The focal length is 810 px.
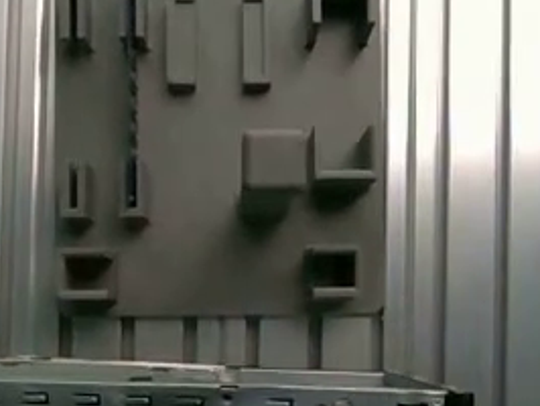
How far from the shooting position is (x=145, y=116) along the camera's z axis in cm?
51.6

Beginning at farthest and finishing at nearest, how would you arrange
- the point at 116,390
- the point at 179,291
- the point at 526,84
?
the point at 526,84, the point at 179,291, the point at 116,390

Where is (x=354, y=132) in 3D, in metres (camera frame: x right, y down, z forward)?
(0.053, -0.043, 0.520)

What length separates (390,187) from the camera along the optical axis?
1.724 ft

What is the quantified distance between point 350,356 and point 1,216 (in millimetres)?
240

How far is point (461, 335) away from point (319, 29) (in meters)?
0.215

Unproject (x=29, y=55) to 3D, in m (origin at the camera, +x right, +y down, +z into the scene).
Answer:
(-0.155, -0.094, 0.530)

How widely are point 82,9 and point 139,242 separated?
146 millimetres

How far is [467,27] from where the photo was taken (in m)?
0.545

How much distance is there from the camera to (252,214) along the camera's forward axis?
503 mm

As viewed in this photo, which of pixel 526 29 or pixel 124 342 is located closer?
pixel 124 342

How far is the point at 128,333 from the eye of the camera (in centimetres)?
50.2

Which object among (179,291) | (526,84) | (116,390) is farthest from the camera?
(526,84)

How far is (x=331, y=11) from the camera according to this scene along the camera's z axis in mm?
530

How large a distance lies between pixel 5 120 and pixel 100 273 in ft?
0.402

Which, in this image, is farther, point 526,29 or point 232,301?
point 526,29

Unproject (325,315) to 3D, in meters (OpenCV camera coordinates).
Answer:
(0.035, 0.072, 0.506)

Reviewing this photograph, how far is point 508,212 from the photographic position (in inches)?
20.68

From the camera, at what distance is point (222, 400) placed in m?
0.334

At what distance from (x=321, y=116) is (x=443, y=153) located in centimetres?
8.3

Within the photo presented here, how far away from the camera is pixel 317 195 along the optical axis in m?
0.514

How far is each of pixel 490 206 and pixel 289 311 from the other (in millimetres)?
147

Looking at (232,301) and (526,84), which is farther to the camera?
(526,84)
